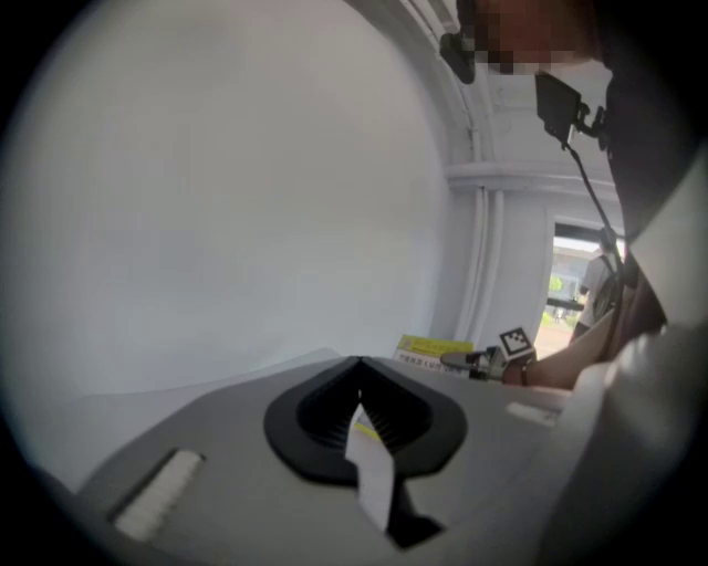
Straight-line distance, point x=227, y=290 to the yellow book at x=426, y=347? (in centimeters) It's about 50 centimeters.
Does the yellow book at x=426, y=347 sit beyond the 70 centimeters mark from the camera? Nope
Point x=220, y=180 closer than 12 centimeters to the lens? Nope
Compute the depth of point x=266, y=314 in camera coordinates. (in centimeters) That's 41 centimeters.
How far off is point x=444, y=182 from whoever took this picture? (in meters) Close to 1.26 meters.
